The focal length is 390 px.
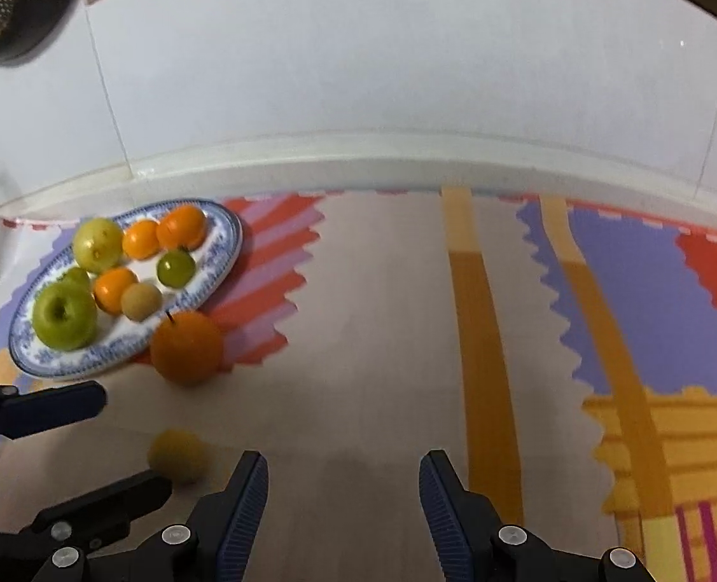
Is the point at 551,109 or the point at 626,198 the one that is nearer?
the point at 551,109

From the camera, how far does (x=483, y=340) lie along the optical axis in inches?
8.35

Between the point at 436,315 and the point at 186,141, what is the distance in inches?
11.14

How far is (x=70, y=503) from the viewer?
0.086 m

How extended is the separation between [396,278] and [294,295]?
67 mm

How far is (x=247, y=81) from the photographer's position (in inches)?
11.57

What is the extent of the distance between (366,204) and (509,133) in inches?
5.54

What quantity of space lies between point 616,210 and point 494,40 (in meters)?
0.186

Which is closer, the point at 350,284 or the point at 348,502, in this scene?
the point at 348,502

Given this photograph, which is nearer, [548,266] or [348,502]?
[348,502]

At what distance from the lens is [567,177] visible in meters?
0.302

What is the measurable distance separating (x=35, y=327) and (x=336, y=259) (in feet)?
0.712

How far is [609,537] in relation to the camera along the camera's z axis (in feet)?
0.392

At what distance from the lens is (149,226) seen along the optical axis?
0.291 metres

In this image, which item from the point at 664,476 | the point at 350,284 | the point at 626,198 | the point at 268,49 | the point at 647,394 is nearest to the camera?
the point at 664,476

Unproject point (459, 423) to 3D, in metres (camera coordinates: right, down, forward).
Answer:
(0.048, 0.061, 0.172)

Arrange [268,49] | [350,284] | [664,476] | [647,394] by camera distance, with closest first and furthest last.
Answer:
[664,476], [647,394], [350,284], [268,49]

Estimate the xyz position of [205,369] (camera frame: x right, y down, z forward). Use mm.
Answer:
(-79, 39, 188)

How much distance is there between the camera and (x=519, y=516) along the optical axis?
0.440ft

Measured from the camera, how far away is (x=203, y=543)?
2.68 inches

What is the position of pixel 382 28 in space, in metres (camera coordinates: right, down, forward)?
(0.020, -0.208, 0.258)

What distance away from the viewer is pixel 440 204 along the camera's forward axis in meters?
0.317

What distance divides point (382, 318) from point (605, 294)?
0.536 feet
